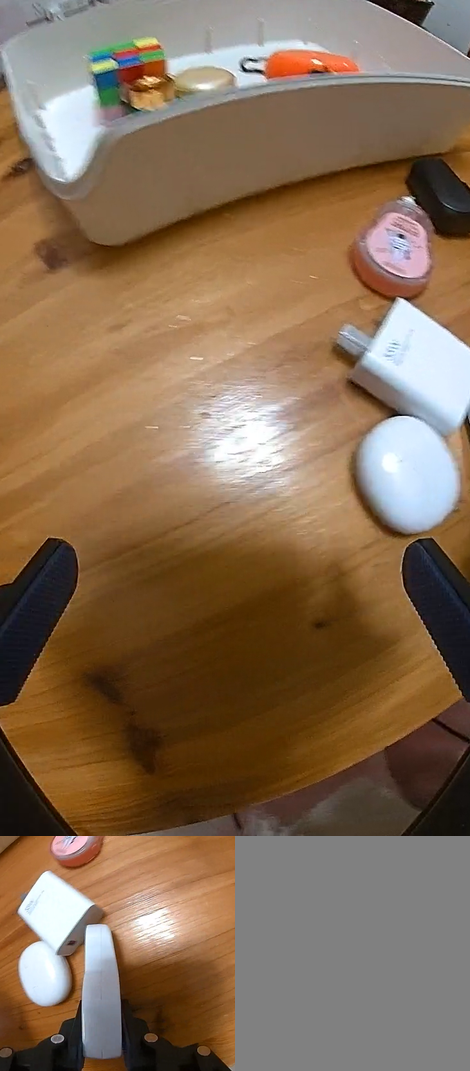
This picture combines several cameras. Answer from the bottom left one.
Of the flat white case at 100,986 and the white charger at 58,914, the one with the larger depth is the white charger.
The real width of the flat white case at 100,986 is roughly 2 cm.
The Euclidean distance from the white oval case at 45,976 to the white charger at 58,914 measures 5 cm.
